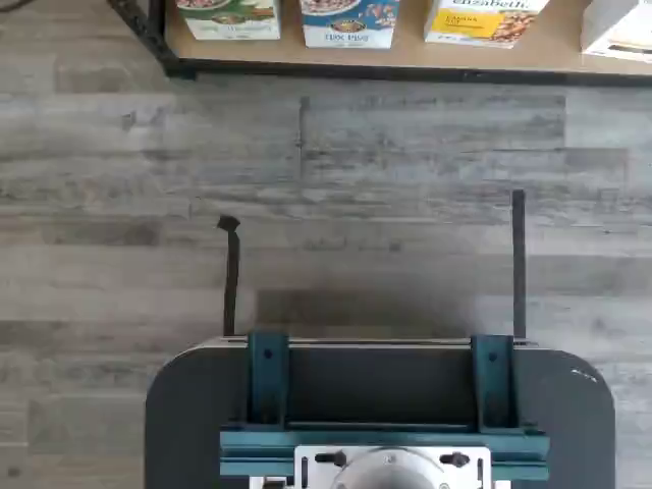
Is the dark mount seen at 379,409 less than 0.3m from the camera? Nope
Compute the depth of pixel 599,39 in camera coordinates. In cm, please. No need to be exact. Approx. 86cm
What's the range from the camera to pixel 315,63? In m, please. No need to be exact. Approx. 0.92m
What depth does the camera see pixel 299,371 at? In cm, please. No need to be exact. Approx. 67cm
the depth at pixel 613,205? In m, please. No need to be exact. Approx. 0.98m
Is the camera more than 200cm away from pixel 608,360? Nope
